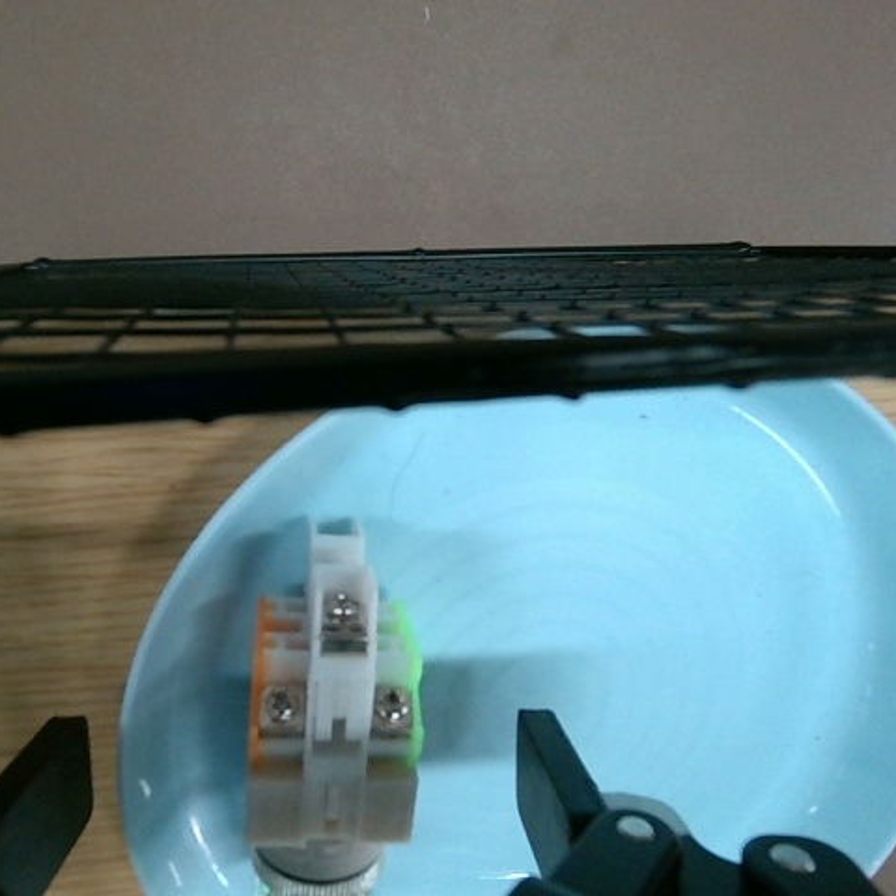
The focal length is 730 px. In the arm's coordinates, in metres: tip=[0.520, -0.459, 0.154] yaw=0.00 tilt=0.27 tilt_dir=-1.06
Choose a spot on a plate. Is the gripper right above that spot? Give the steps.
Plate: pixel (646, 616)
Going straight down, the gripper lands at: (307, 729)
Gap right in the picture ~ 0.079 m
Gap up in the picture ~ 0.022 m
Picture right, in the arm's axes = (cos(yaw), sin(yaw)) = (cos(0.00), sin(0.00)) = (1.000, 0.000)
Picture up, in the arm's axes = (-sin(yaw), cos(yaw)) = (0.000, 1.000)
Move = gap right * picture right + gap up * picture up = 0.079 * (1.000, 0.000) + 0.022 * (0.000, 1.000) = (0.079, 0.022) m
Target = tip + move = (0.520, -0.459) + (0.079, 0.022) = (0.599, -0.437) m
Length of the move = sqrt(0.079**2 + 0.022**2) = 0.082 m
Lined up (within 0.02 m)? 0.082 >= 0.02, so no
